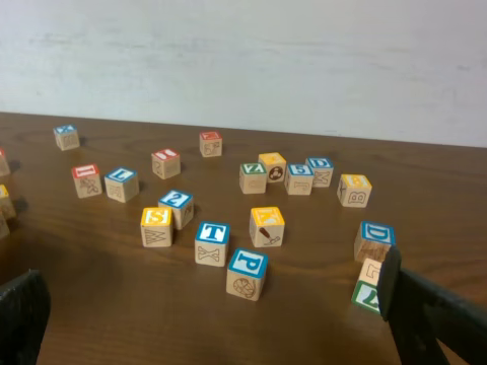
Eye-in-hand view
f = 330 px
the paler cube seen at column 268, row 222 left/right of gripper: right
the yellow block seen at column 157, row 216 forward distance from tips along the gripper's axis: 226 millimetres
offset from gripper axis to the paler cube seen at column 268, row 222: 57 millimetres to the right, 109 millimetres down
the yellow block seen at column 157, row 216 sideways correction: 58 millimetres to the left
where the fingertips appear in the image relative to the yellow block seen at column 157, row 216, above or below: below
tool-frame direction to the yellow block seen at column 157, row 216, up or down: down
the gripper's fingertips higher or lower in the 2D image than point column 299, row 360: higher
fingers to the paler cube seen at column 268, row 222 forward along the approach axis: 221 millimetres
